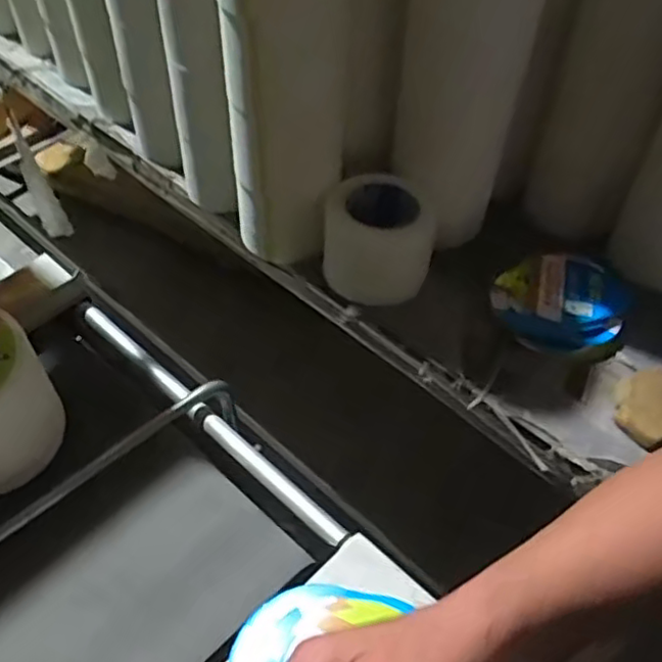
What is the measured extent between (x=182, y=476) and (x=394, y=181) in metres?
0.461

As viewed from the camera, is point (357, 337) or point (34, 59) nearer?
point (357, 337)

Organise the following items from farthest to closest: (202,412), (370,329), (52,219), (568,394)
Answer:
(52,219) → (370,329) → (568,394) → (202,412)

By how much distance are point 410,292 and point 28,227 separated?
1292 mm

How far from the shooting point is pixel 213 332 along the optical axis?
1474 mm

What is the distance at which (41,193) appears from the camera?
1455 millimetres

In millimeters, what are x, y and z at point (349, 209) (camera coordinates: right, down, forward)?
(20, -138, 797)

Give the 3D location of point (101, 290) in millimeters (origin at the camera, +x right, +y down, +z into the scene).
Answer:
(-538, -93, 1539)

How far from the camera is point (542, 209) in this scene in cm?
109.2

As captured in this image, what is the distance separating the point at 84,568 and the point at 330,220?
48.2cm

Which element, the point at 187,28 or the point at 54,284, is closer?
the point at 54,284

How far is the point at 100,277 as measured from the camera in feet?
5.126

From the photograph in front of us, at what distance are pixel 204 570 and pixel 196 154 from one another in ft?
1.908

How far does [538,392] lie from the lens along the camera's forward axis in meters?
0.736

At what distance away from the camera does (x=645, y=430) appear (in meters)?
0.684

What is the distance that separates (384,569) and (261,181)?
474 mm

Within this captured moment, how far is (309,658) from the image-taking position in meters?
0.294

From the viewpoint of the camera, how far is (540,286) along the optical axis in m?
0.801

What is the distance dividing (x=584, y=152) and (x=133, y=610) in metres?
0.837

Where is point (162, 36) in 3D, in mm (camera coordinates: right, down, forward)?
(-198, -340, 802)

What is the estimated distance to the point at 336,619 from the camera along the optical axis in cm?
43.8

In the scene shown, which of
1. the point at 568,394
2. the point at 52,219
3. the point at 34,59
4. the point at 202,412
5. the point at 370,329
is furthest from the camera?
the point at 52,219

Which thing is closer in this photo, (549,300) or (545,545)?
(545,545)
